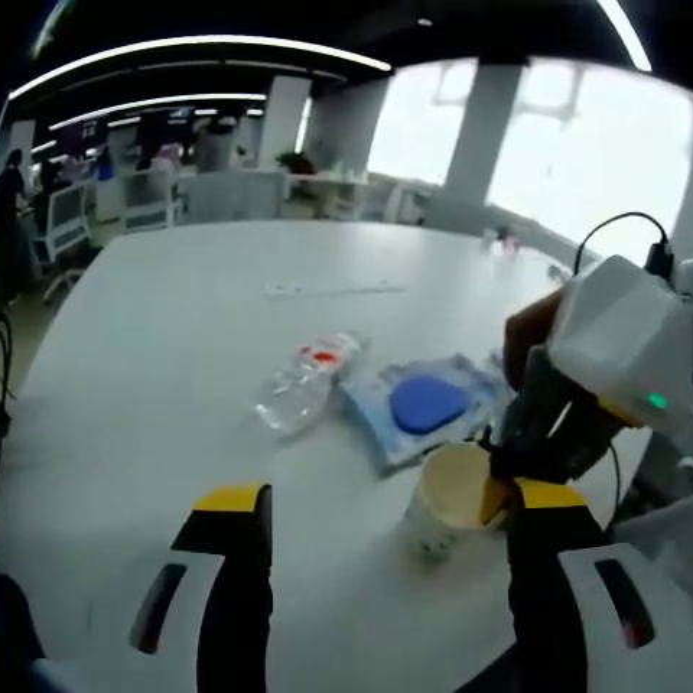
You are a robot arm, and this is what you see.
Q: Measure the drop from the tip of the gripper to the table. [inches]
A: 5.4 inches
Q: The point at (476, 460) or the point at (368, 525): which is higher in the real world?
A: the point at (476, 460)
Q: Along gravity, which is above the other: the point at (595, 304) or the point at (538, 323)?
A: the point at (595, 304)
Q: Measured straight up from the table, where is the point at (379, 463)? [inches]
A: 0.0 inches
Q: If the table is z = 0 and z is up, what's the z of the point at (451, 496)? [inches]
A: 3.0 inches
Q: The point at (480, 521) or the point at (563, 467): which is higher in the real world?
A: the point at (563, 467)
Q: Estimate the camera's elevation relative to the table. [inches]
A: 9.8 inches
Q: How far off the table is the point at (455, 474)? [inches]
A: 3.1 inches
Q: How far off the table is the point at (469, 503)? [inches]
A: 3.0 inches
